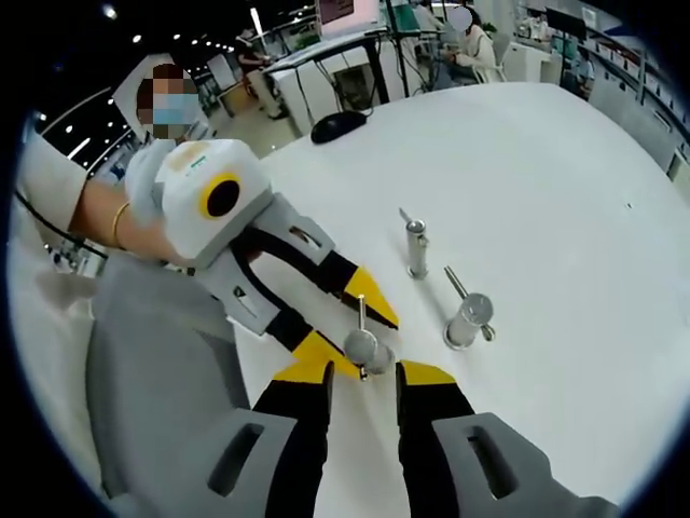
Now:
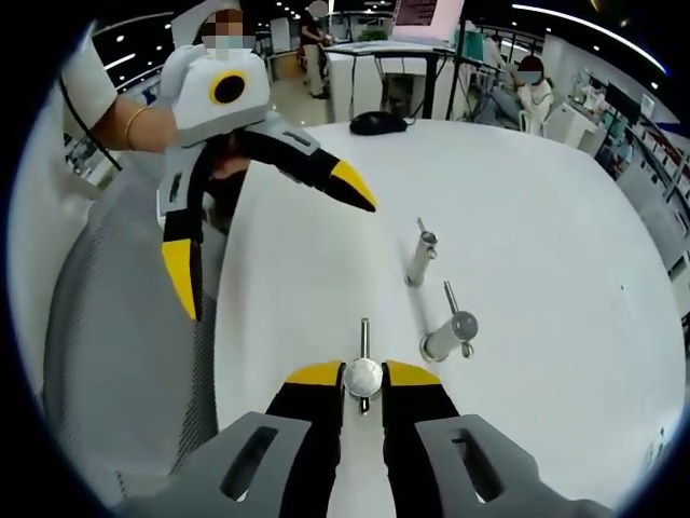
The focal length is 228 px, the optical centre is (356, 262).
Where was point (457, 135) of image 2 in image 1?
[418, 110]
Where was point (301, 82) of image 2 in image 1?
[257, 109]
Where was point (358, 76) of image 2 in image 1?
[305, 85]
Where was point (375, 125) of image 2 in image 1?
[335, 128]
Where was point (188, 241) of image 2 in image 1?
moved
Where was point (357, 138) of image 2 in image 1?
[322, 146]
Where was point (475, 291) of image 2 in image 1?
[484, 262]
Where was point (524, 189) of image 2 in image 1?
[501, 140]
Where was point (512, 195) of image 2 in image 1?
[491, 151]
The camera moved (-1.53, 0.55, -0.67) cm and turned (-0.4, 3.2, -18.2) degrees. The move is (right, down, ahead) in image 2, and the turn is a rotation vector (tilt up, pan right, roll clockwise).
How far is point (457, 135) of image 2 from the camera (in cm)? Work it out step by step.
In image 1: (418, 110)
Lens distortion: too large to triangulate
Estimated depth ≈ 38.3 cm
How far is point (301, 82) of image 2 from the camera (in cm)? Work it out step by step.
In image 1: (257, 109)
Lens distortion: too large to triangulate
Estimated depth ≈ 344.9 cm
